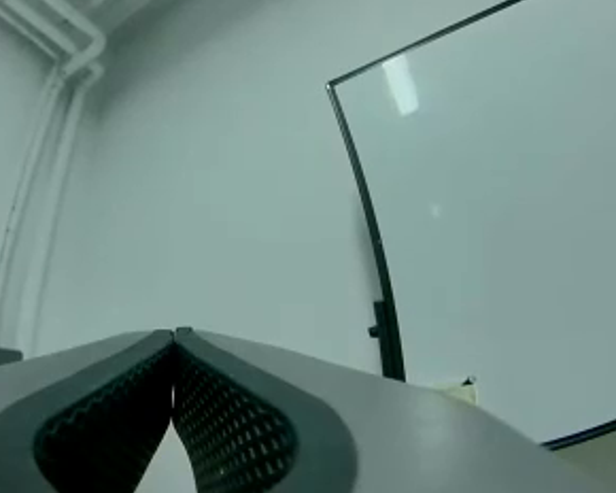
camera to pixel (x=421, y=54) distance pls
Maybe 28.0 in.

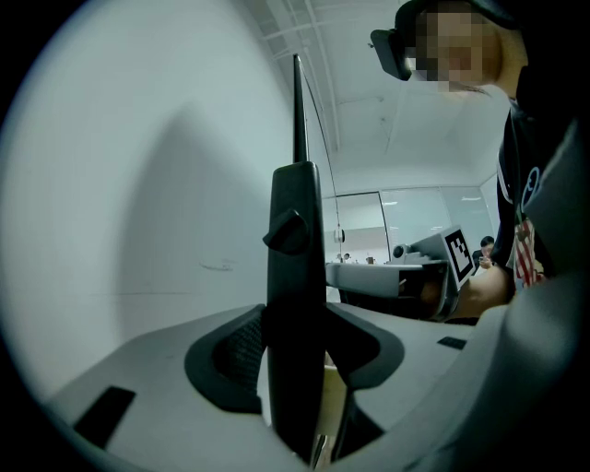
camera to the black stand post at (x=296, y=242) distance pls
Maybe 3.8 in.

